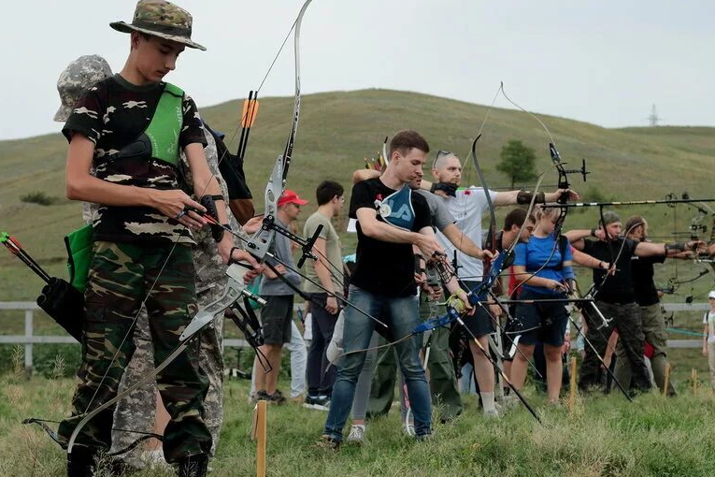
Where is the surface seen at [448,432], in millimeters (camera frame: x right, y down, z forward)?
(599, 1282, 6863)

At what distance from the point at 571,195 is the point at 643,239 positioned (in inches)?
155

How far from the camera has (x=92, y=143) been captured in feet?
15.5

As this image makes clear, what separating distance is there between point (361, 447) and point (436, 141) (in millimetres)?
60445

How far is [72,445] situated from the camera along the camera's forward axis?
479 centimetres

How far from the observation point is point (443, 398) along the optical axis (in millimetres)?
8724

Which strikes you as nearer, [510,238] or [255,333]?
[255,333]

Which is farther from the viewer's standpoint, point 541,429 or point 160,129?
point 541,429

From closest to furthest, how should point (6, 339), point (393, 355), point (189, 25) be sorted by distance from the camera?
point (189, 25) < point (393, 355) < point (6, 339)

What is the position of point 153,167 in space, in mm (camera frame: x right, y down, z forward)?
(-954, -330, 4896)

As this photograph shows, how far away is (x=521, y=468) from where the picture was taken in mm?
5785

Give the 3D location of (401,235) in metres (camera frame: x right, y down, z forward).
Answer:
(0.27, -0.02, 6.51)

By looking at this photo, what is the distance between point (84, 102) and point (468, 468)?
283cm

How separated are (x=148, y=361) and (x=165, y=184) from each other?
131cm

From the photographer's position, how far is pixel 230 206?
20.1 ft

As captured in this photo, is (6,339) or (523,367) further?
(6,339)

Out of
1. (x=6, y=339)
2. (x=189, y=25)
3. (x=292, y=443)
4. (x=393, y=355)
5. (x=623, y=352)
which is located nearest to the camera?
(x=189, y=25)

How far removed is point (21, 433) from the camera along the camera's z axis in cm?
657

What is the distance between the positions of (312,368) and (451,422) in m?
3.82

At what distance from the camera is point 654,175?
2685 inches

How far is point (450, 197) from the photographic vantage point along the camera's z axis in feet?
27.7

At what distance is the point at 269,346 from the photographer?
10.1 metres

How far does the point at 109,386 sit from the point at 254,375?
5733 millimetres
